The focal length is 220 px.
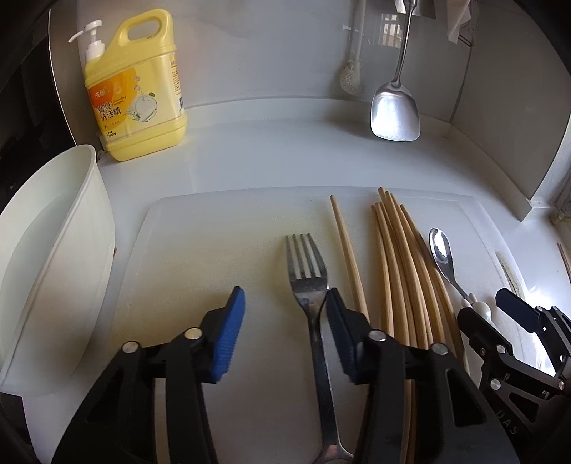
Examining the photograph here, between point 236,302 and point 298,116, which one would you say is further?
point 298,116

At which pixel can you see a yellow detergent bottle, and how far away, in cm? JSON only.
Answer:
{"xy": [137, 89], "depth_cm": 18.1}

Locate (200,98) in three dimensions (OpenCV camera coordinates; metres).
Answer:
(-0.137, -0.228, 0.283)

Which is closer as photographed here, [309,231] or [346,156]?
[309,231]

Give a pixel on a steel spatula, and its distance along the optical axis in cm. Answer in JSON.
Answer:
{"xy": [394, 111], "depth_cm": 25.7}

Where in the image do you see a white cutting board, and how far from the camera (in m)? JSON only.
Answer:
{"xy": [214, 243], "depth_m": 0.154}

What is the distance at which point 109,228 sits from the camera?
14.4 centimetres

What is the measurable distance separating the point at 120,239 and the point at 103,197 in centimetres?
4.6

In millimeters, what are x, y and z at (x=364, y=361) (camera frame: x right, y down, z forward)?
(28, 44, 67)

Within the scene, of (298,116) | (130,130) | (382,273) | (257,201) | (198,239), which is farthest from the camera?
(298,116)

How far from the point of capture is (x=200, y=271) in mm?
139

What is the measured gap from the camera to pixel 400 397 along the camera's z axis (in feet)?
0.14

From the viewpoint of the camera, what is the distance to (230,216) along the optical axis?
170mm

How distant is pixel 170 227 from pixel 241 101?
0.25 meters

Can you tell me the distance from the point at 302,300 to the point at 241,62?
339 millimetres

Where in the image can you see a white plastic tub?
(54, 250)

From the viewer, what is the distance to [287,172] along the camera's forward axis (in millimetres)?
224

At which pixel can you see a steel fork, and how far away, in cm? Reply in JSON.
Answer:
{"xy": [310, 290], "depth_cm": 12.2}

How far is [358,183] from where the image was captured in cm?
21.7

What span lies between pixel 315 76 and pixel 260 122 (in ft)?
0.40

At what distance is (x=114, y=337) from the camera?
0.10 m

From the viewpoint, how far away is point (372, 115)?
268mm
